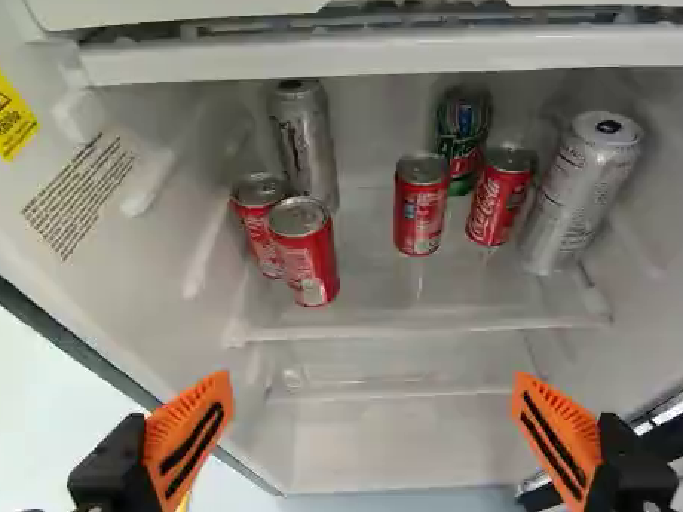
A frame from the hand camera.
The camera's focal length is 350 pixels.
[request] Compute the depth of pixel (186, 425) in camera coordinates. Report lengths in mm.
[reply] 136 mm
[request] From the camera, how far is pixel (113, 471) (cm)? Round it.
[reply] 10 cm
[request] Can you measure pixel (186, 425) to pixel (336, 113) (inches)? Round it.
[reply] 17 in
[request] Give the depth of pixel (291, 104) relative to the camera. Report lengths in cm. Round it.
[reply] 38 cm
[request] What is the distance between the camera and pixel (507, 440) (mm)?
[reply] 573 mm
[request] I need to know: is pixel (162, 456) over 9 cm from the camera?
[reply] Yes
